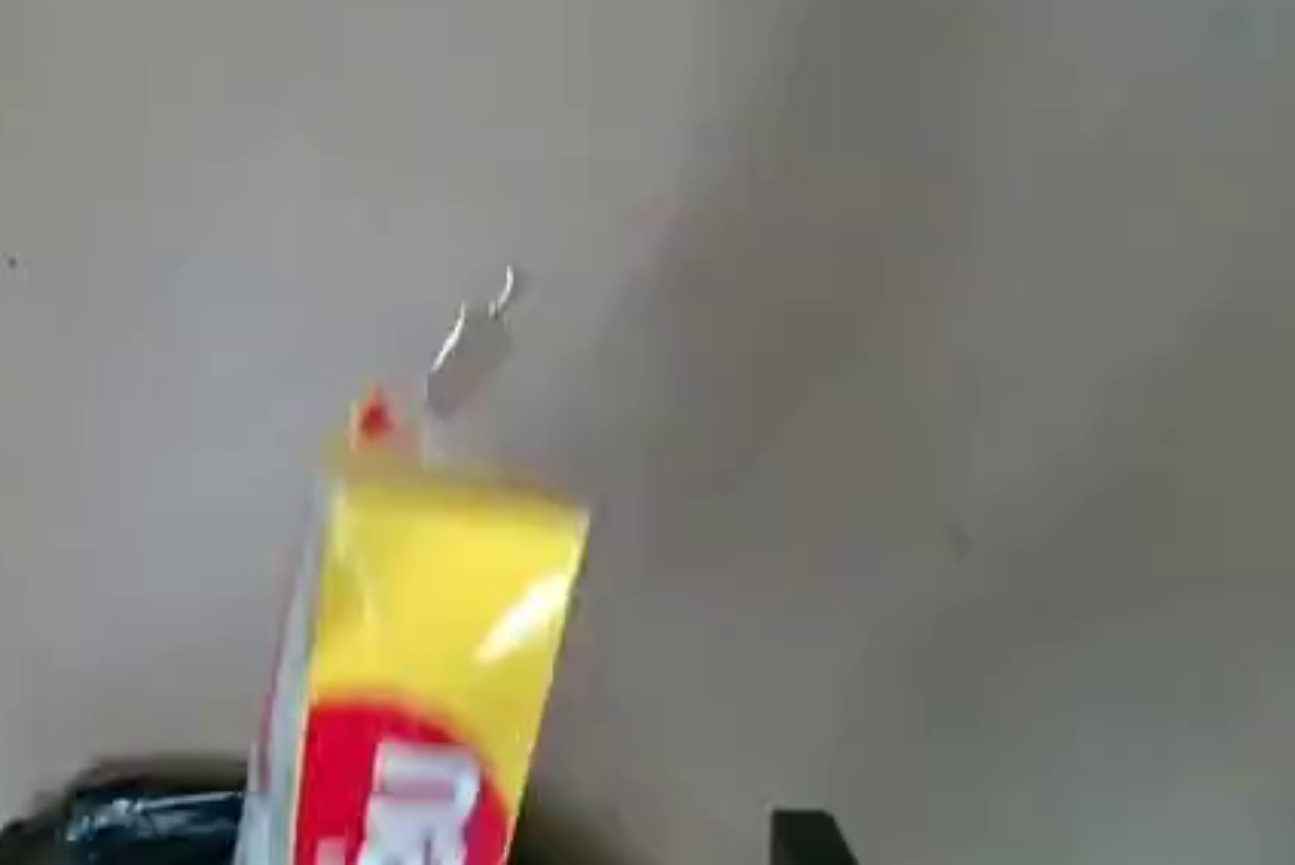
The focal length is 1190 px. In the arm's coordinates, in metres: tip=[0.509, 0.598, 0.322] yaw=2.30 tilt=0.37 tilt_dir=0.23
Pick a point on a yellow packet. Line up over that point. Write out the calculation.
Yellow packet: at (435, 585)
Where the gripper would land: (430, 820)
Gap right in the picture ≈ 0.003 m
Gap up in the picture ≈ 0.040 m
Picture right, in the arm's axes = (cos(yaw), sin(yaw)) = (cos(2.30), sin(2.30)) = (-0.666, 0.746)
Picture up, in the arm's axes = (-sin(yaw), cos(yaw)) = (-0.746, -0.666)
Move = gap right × picture right + gap up × picture up = 0.003 × (-0.666, 0.746) + 0.040 × (-0.746, -0.666) = (-0.032, -0.024) m
Goal = tip + move = (0.509, 0.598) + (-0.032, -0.024) = (0.477, 0.574) m
Length of the move = √((-0.032)² + (-0.024)²) = 0.040 m
Lined up already (within 0.02 m)? 0.040 ≥ 0.02, so no
